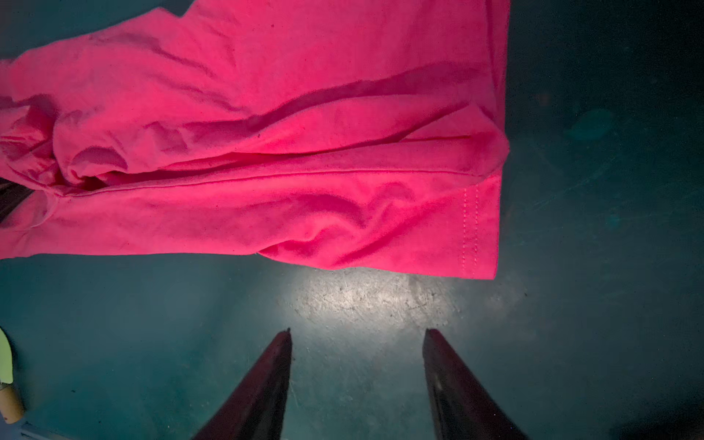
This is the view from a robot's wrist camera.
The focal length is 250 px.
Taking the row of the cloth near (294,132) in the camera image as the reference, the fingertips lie below it.
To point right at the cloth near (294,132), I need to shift 0.04 m to the left and 0.06 m up.
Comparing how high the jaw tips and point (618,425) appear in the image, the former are higher.
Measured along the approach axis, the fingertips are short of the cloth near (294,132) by 0.11 m.
